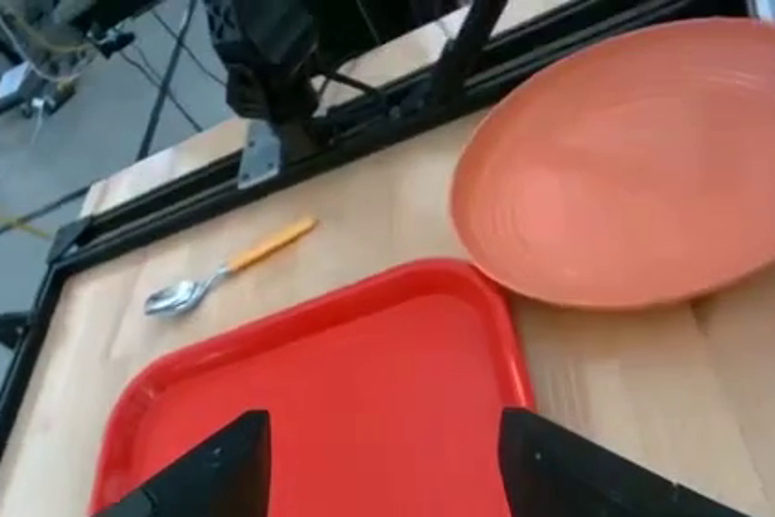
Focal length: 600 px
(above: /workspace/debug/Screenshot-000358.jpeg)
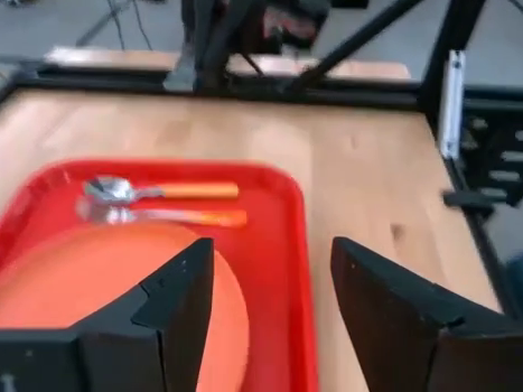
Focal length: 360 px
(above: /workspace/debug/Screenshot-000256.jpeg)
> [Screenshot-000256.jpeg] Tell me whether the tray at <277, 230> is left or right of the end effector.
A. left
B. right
B.
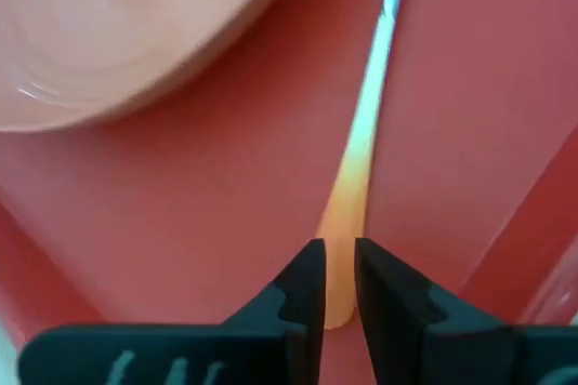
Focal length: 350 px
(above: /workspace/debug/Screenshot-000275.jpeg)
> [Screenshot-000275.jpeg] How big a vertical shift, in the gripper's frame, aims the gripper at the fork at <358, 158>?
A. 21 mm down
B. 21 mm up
B.
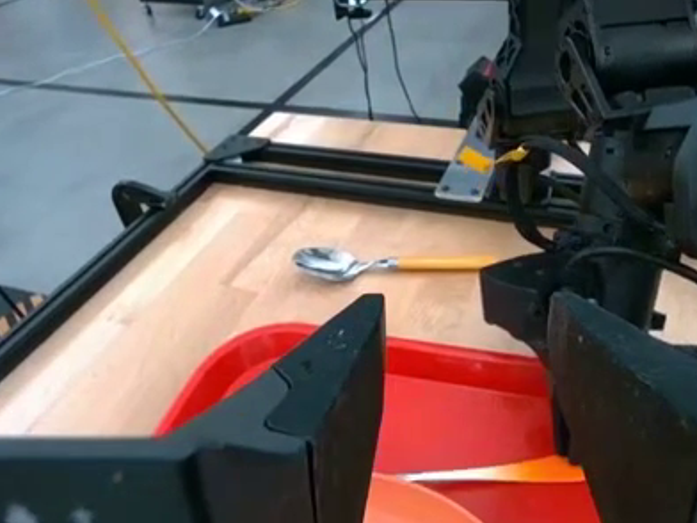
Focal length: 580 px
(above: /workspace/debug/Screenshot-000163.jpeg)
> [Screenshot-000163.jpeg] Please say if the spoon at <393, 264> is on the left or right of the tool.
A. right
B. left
B.
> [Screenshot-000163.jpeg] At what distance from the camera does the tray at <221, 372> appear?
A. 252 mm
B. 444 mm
B.
